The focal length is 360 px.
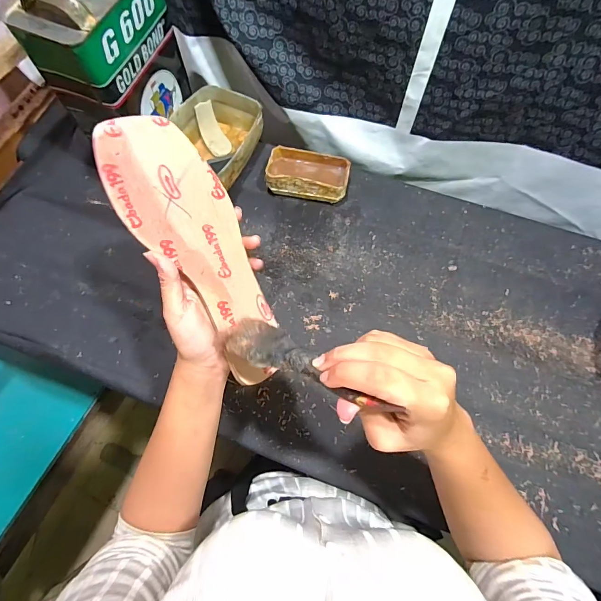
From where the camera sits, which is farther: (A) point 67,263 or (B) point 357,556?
(A) point 67,263

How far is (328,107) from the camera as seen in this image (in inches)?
27.99

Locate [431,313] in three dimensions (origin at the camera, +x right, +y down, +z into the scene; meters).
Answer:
(0.193, 0.019, 0.539)

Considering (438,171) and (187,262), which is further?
(438,171)

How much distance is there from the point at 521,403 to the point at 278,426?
31.2cm

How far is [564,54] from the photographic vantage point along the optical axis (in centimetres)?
54.8

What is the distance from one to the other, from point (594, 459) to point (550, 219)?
56.6 centimetres

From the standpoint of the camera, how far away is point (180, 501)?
0.346 meters

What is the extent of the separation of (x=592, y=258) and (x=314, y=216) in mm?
426

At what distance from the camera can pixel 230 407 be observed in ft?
1.499

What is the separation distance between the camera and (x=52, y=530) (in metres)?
0.999

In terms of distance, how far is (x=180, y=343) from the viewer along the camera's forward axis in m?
0.292

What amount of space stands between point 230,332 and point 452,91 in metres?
0.584

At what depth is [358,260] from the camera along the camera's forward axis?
1.884ft

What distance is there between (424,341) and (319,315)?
148 millimetres

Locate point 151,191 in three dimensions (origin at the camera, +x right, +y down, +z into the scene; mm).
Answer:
(-115, -84, 273)

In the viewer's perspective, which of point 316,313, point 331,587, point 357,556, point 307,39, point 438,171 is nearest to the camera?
point 331,587

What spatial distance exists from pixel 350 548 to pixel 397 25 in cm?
67.6

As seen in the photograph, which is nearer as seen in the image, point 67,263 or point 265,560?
point 265,560

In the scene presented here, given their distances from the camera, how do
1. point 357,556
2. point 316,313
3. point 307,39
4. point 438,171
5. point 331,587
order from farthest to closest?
point 438,171
point 307,39
point 316,313
point 357,556
point 331,587

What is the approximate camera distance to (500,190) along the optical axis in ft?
2.678

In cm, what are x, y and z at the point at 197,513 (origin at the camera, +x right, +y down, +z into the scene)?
(-10.3, 21.2, 35.6)

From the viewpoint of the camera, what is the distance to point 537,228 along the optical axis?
1.870ft
